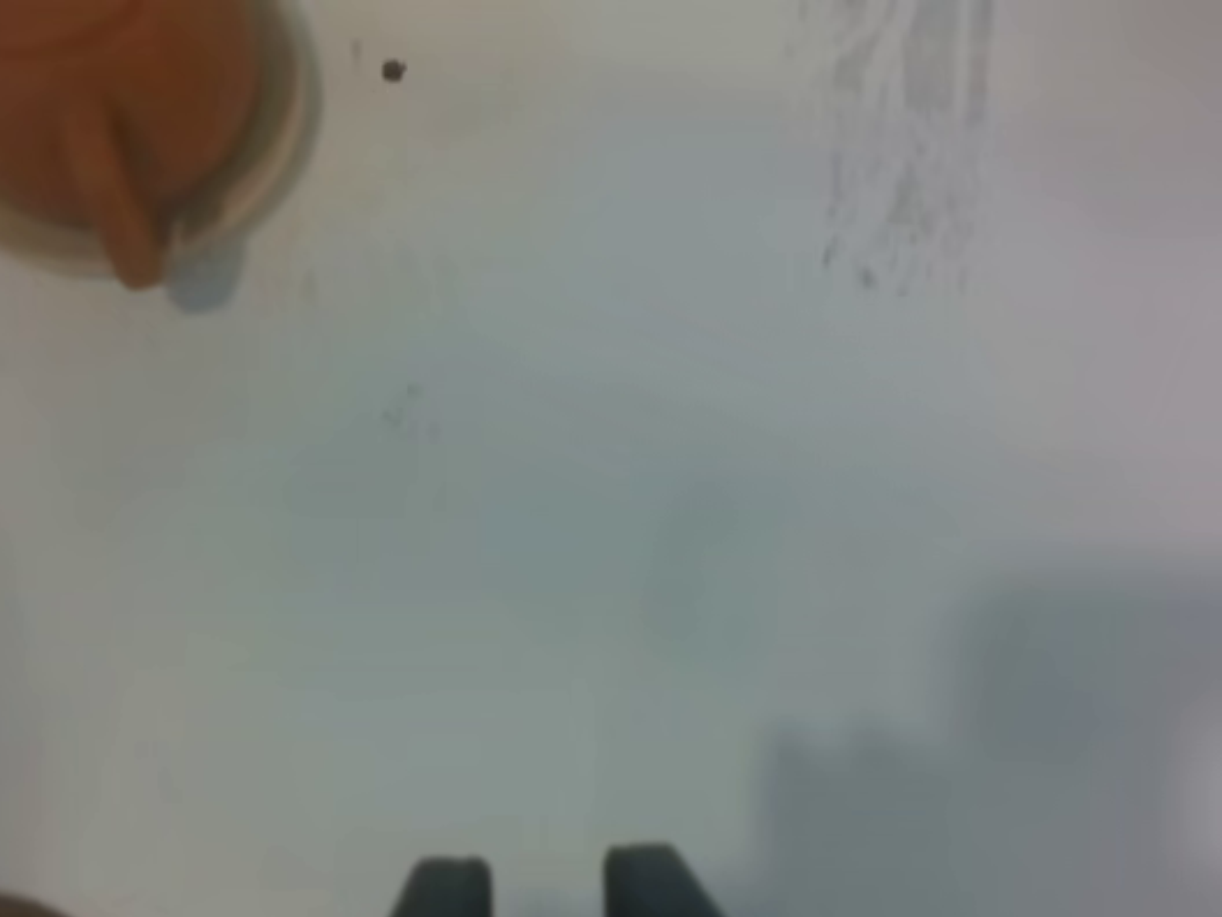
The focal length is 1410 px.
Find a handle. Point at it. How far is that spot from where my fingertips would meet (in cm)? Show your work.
Where the fingertips would meet: pixel (515, 909), depth ≈ 12.0 cm
Handle: pixel (123, 221), depth ≈ 33.9 cm
Forward = object depth − fingertip depth = 33.9 − 12.0 = 21.9 cm
Right of the fingertips ≈ -8.9 cm
Down from the fingertips ≈ -11.1 cm
Distance = √(forward² + right² + down²) = √(21.9² + (-8.9)² + (-11.1)²) = 26.1 cm
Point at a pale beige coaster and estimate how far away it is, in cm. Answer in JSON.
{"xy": [262, 167], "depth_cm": 37.7}
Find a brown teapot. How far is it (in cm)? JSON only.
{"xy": [89, 114], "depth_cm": 32.8}
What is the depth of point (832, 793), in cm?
32.7
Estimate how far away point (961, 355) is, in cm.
35.9
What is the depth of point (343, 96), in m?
0.383
